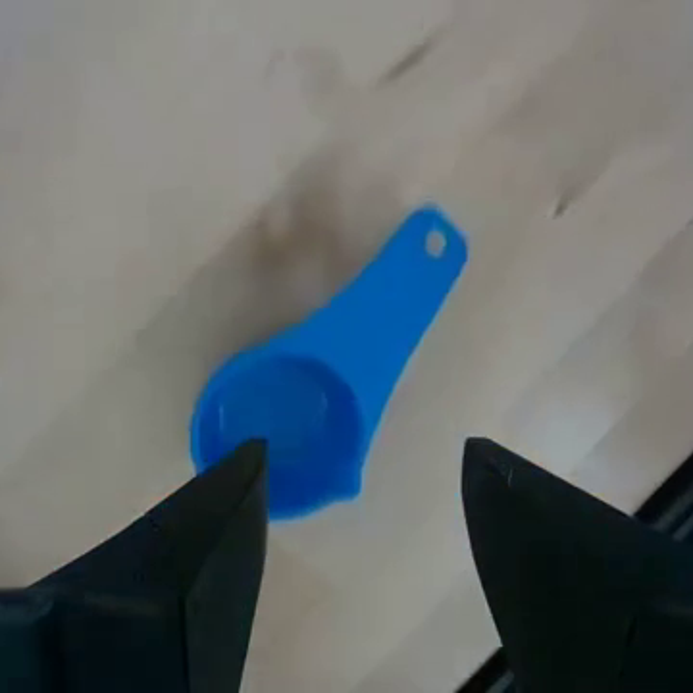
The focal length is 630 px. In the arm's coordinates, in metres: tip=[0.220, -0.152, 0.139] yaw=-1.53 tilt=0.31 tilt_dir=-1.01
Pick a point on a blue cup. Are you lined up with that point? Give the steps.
Blue cup: pixel (301, 403)
Going straight down, the gripper lands at: (251, 347)
Offset right in the picture: about 0.018 m
Offset up in the picture: about -0.021 m
Picture right, in the arm's axes = (cos(yaw), sin(yaw)) = (cos(-1.53), sin(-1.53)) = (0.041, -0.999)
Picture up, in the arm's axes = (-sin(yaw), cos(yaw)) = (0.999, 0.041)
Move = offset right * picture right + offset up * picture up = 0.018 * (0.041, -0.999) + (-0.021) * (0.999, 0.041) = (-0.020, -0.019) m
Goal = tip + move = (0.220, -0.152) + (-0.020, -0.019) = (0.200, -0.171) m
Length of the move = sqrt((-0.020)^2 + (-0.019)^2) = 0.028 m
Lined up (within 0.02 m)? 0.028 >= 0.02, so no
